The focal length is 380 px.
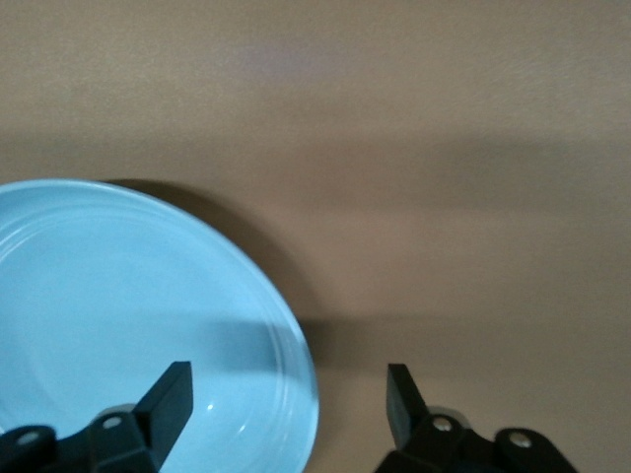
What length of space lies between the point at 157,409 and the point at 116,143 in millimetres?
112

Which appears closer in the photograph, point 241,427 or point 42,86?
point 42,86

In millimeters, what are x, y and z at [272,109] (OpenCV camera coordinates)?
(-19, -53, 158)

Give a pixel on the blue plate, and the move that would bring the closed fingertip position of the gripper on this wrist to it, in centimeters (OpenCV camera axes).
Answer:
(128, 315), offset (-8.0, -2.2, 1.9)

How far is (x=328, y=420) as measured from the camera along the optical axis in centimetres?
20.1

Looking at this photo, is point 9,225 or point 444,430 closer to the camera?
point 444,430

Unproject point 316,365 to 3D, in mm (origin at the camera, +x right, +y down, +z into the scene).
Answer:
(-1, 64, 192)

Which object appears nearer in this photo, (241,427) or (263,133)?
(263,133)

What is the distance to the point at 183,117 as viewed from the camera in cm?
16.1

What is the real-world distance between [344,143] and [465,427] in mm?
112

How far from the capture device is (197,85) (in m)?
0.157

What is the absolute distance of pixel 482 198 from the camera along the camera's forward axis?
165 millimetres

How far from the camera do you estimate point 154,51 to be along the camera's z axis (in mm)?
154

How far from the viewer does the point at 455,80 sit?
15.2cm

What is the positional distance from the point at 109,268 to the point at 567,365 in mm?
224

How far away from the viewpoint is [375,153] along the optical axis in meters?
0.161

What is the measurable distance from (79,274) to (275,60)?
0.434 ft

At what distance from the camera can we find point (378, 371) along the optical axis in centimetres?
19.1
